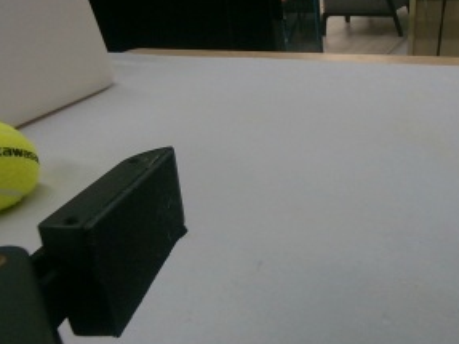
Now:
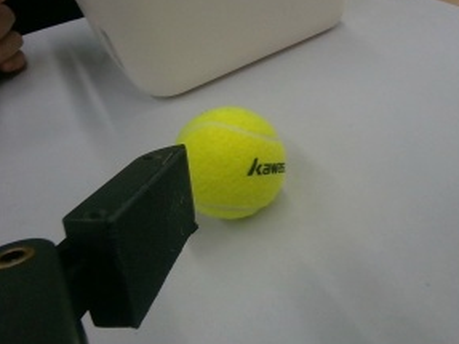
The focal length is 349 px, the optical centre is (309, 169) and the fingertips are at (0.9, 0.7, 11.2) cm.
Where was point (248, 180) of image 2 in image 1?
out of view
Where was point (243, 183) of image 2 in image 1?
out of view
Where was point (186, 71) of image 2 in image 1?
out of view
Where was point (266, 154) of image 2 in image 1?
[5, 140]
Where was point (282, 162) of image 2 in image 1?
[28, 150]
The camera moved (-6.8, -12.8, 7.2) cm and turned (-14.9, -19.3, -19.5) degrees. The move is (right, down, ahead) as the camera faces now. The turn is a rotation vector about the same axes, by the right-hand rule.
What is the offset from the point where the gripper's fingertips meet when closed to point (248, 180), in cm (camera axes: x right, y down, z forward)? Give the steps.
Same point in image 1: out of view, so can't triangulate
Depth ~ 18.3 cm
Right of the camera = (x - centre x) * depth / focal length = (248 - 309) * 18.3 / 349 = -3.2 cm
Down from the camera = (y - centre y) * depth / focal length = (180 - 169) * 18.3 / 349 = 0.6 cm
Offset = (right, down, depth) - fingertips = (-3.2, 0.6, 18.3) - (0.9, 0.7, 11.2) = (-4.1, -0.1, 7.1) cm
Between the fingers? no
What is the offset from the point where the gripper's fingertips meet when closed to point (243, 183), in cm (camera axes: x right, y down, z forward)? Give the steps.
Same point in image 1: out of view, so can't triangulate
Depth ~ 18.3 cm
Right of the camera = (x - centre x) * depth / focal length = (243 - 309) * 18.3 / 349 = -3.5 cm
Down from the camera = (y - centre y) * depth / focal length = (183 - 169) * 18.3 / 349 = 0.7 cm
Offset = (right, down, depth) - fingertips = (-3.5, 0.7, 18.3) - (0.9, 0.7, 11.2) = (-4.4, 0.0, 7.1) cm
Between the fingers? no
